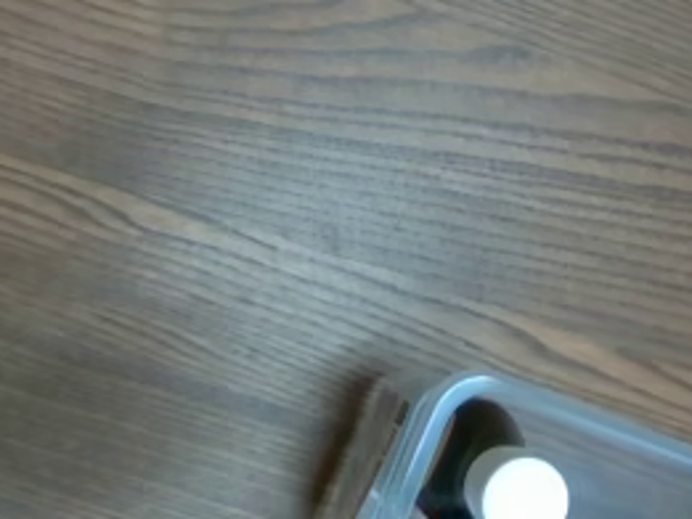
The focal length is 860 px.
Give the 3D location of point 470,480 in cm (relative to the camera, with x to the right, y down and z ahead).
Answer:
(4.0, 7.4, 29.2)

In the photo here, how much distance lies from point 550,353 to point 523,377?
17 millimetres

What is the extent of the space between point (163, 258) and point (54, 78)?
0.091 meters

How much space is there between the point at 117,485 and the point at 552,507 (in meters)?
0.186

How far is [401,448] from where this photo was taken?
1.050ft

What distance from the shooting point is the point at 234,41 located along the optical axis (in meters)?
0.381

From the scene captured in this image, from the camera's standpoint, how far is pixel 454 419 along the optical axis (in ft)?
1.126

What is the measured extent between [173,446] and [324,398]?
71 millimetres

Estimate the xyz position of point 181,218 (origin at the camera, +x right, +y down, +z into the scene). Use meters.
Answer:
(-0.073, -0.018, 0.376)

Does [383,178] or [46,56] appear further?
[383,178]

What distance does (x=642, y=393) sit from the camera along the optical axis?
0.428m

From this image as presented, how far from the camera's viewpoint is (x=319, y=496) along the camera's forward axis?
15.38 inches

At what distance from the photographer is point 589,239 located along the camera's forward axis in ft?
1.381

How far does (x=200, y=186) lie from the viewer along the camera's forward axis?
1.239 ft

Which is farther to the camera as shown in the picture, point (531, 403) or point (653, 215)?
point (653, 215)

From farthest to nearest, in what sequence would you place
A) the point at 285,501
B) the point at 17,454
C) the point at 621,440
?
the point at 621,440 > the point at 285,501 > the point at 17,454

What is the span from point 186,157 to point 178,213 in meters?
0.025

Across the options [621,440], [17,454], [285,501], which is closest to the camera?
[17,454]

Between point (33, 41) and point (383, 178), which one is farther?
point (383, 178)

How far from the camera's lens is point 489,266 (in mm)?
409

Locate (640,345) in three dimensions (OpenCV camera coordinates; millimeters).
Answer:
(137, 41, 427)

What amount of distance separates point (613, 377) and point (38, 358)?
0.873 feet

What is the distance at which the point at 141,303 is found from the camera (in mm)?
372
